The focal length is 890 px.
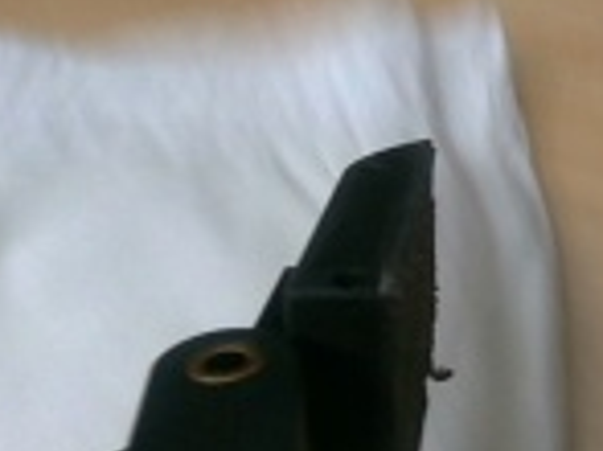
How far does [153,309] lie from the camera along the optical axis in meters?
0.239

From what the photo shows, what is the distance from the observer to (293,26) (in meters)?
0.282

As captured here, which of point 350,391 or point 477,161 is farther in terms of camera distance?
point 477,161

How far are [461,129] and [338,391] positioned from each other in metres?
0.177

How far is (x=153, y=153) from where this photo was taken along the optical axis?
0.269 meters

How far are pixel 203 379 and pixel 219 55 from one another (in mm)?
222

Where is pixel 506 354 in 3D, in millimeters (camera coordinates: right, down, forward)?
(48, 30, 204)

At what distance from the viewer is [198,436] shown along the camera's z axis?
2.57 inches

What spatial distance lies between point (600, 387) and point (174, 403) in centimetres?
14.8

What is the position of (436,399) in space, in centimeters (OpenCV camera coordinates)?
(3.1, 4.0, 20.4)

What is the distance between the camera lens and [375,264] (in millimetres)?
76

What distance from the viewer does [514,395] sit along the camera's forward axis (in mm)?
198

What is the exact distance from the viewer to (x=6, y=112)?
29.4 cm

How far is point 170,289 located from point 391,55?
9.2 cm

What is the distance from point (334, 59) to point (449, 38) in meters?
0.035

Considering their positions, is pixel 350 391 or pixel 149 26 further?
pixel 149 26

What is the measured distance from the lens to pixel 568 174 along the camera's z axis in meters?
0.225

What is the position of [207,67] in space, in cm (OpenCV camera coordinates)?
(-2.7, -4.8, 28.2)

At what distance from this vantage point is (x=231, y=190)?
0.253 metres

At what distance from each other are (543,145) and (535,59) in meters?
0.032
